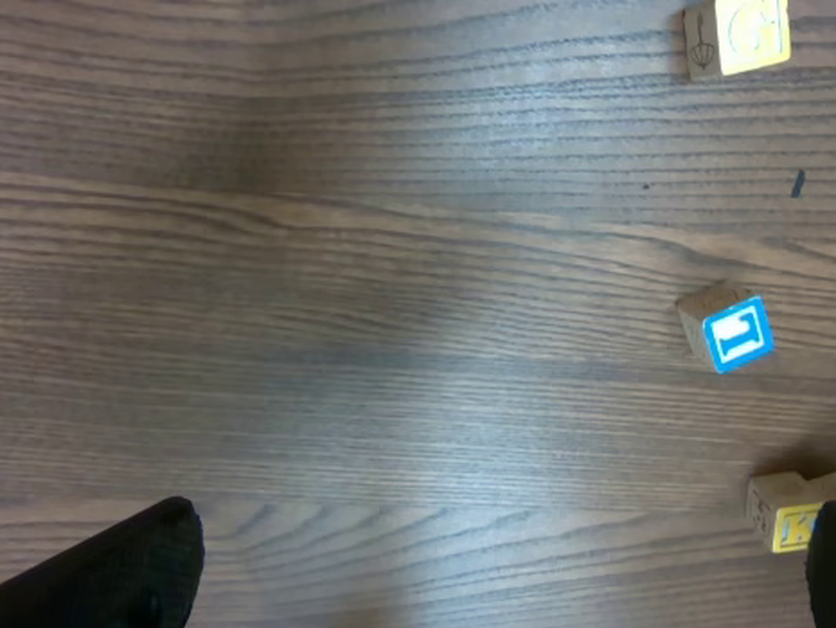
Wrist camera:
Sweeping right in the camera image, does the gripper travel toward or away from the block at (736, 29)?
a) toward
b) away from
a)

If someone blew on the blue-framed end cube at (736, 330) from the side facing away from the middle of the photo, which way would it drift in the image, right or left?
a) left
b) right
a)

